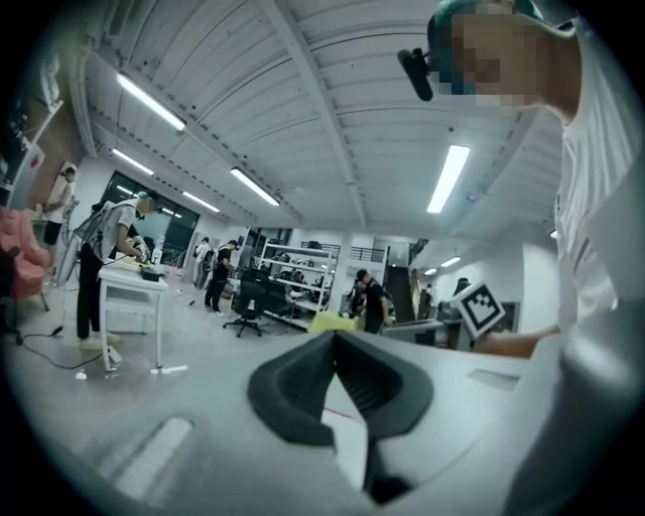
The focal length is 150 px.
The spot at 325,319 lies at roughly 8 feet from the camera.
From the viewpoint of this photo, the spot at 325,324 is 8 feet away.
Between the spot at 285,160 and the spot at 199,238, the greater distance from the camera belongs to the spot at 199,238.
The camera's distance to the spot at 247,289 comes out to 8 feet.
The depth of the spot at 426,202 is 8 feet.
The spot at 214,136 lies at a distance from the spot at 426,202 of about 13 feet.
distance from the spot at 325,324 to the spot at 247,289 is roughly 5 feet
